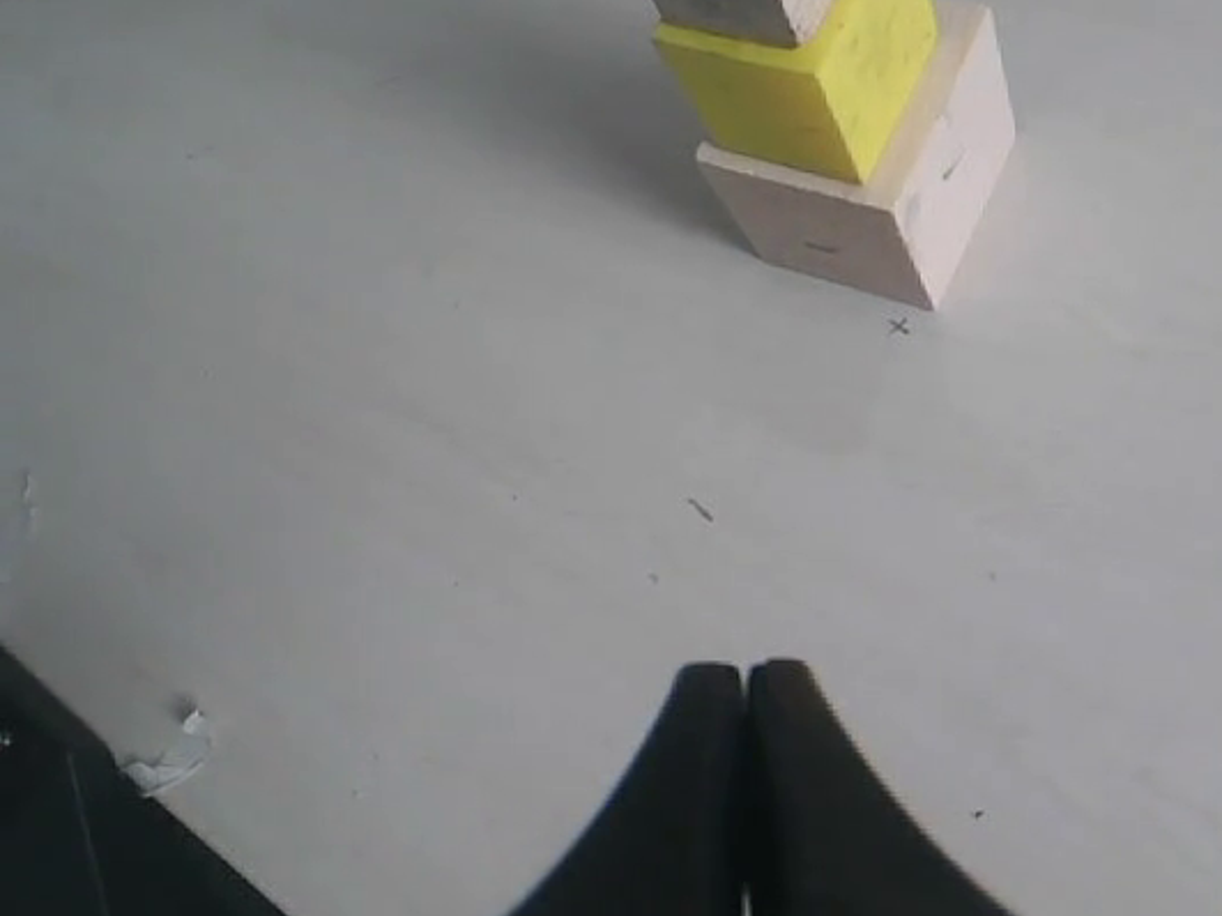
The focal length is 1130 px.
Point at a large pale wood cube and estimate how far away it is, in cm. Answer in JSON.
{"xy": [889, 235], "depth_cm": 39.2}
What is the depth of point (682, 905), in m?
0.07
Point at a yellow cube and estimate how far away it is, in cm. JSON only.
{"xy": [818, 107], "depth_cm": 34.1}
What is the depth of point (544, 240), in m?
0.53
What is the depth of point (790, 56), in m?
0.33
